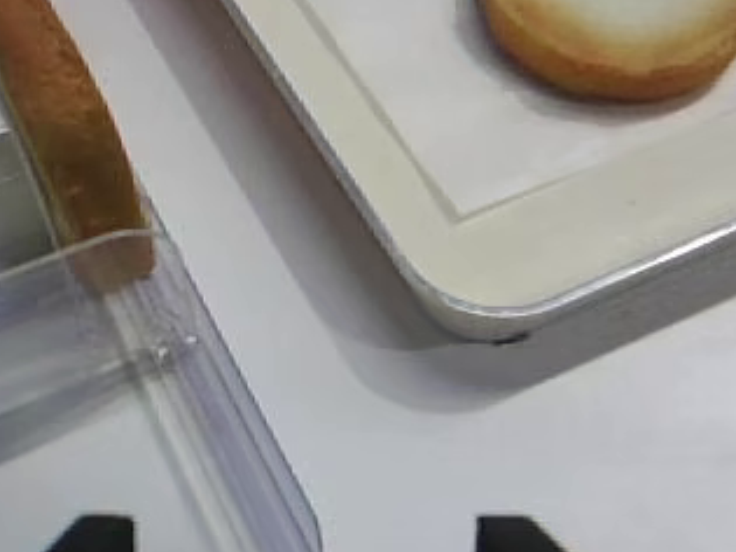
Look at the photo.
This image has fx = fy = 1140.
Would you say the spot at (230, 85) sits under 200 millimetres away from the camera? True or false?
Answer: false
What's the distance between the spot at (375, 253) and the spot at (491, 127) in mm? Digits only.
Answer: 63
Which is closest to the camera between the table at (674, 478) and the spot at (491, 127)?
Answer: table at (674, 478)
